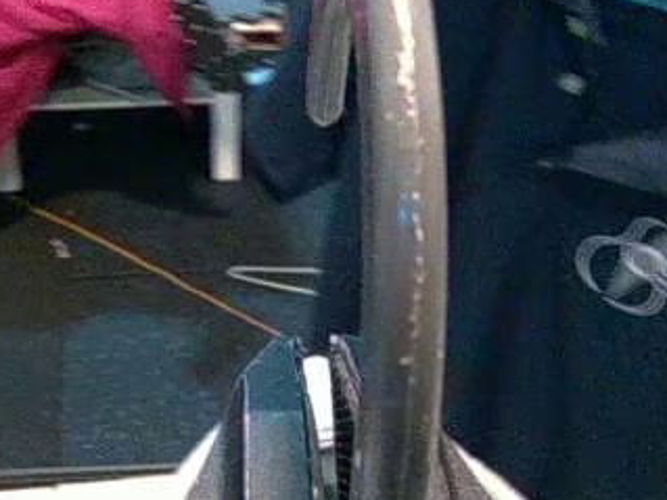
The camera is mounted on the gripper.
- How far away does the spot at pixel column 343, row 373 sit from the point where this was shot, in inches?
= 3.8
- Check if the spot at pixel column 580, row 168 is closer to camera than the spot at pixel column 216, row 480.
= nope
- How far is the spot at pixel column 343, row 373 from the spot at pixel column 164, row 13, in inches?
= 53.9
